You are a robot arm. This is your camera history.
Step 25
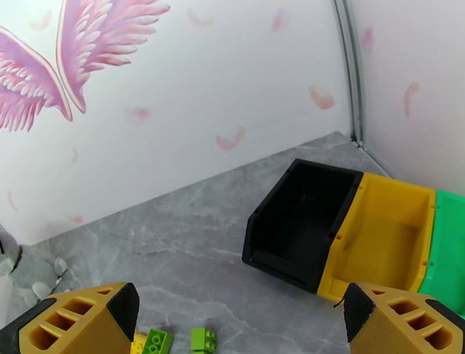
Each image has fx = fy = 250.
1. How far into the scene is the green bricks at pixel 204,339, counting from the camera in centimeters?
25.3 cm
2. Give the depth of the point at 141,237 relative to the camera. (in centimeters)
47.8 cm
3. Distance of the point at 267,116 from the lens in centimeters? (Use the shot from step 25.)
51.4 cm
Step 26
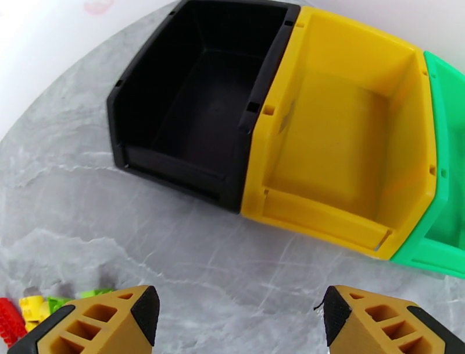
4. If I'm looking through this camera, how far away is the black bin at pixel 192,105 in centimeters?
23.9 cm
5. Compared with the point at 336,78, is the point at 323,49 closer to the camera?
yep
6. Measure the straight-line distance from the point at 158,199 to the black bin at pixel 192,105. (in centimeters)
9.9 cm
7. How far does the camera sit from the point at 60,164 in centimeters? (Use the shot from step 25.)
48.0 cm
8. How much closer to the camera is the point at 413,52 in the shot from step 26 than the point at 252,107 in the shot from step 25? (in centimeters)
35.0 cm
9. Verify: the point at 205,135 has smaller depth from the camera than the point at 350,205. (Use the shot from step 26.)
nope
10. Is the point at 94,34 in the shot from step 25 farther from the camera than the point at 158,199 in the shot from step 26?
yep
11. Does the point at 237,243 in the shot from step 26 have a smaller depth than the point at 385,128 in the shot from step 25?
yep
